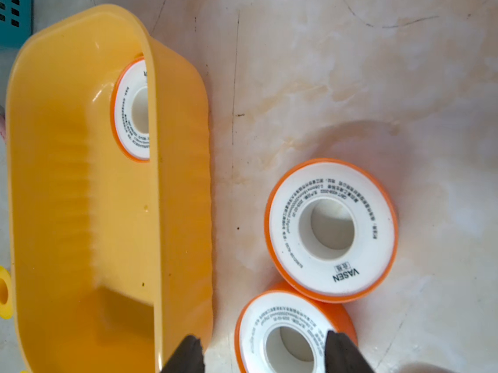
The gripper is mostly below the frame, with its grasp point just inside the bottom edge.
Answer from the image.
To get the orange-and-white roll at (285, 358) straight ahead of the gripper, up or down in its camera view?
Answer: down
Is the orange-and-white roll at (285, 358) further left than the gripper is? Answer yes or no.
Answer: no
Along the direction of approach, how far does the orange-and-white roll at (285, 358) lie ahead of the tips?
Answer: roughly 2.3 inches
